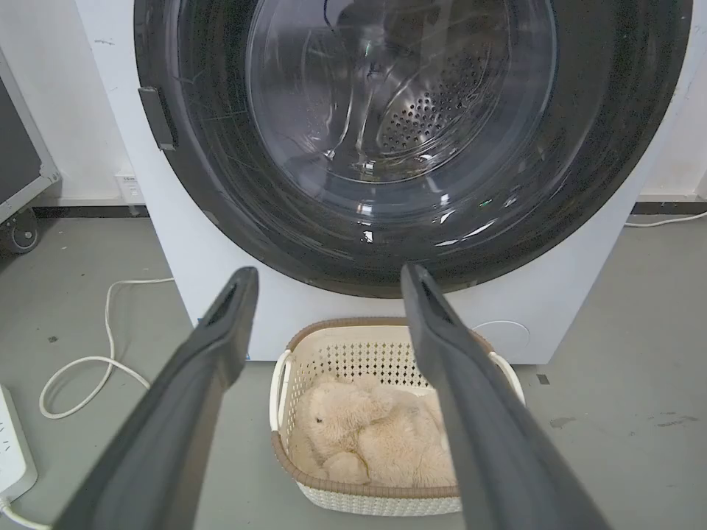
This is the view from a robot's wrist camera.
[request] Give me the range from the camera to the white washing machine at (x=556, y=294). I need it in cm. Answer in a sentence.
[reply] The image puts the white washing machine at (x=556, y=294) at a depth of 52.6 centimetres.
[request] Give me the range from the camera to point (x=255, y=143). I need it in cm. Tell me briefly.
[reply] The image puts point (x=255, y=143) at a depth of 39.4 centimetres.
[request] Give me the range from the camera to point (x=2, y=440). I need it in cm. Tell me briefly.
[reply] The image puts point (x=2, y=440) at a depth of 53.0 centimetres.
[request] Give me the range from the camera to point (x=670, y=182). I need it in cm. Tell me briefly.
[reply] The image puts point (x=670, y=182) at a depth of 99.8 centimetres.
